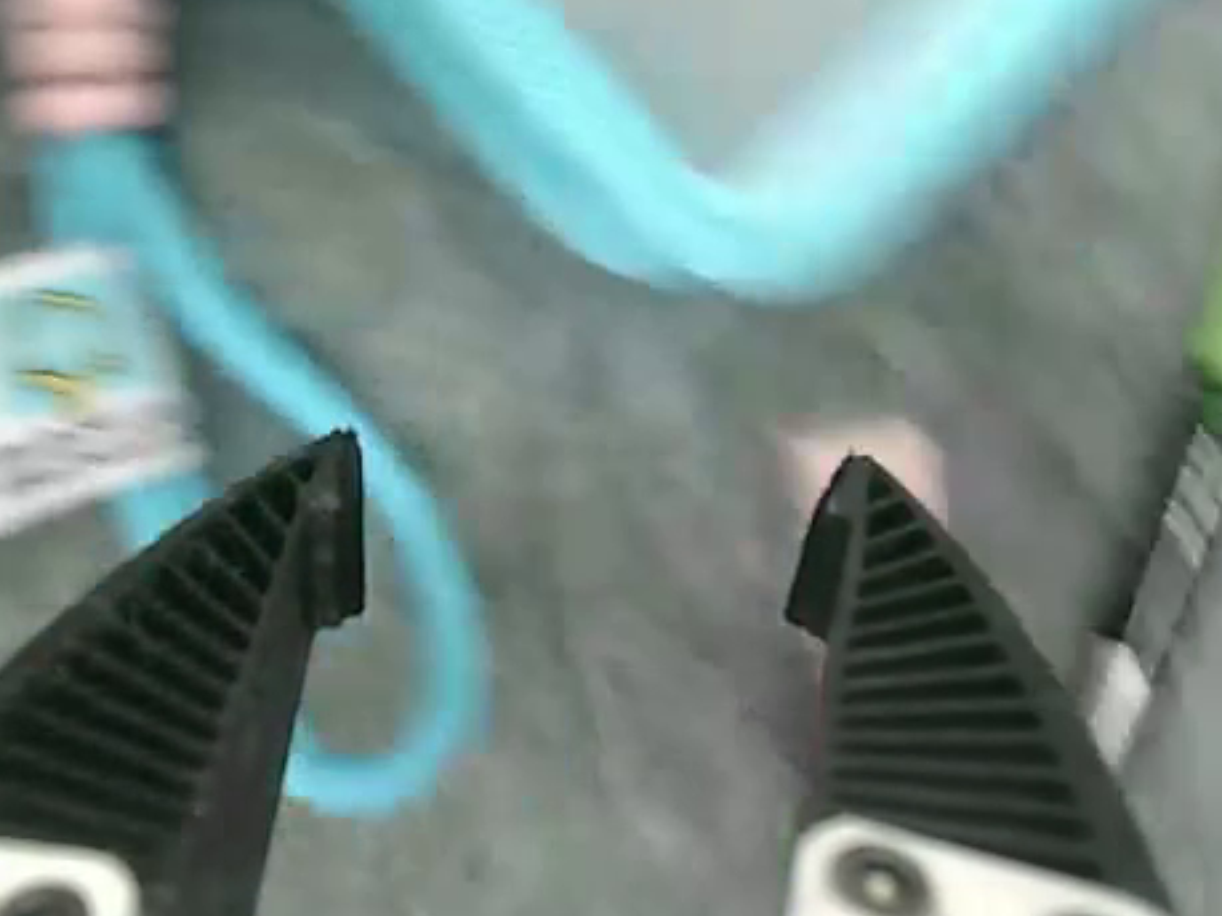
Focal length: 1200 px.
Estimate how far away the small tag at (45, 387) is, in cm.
14.7
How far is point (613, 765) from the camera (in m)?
0.17
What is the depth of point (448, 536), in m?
0.16
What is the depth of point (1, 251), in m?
0.16
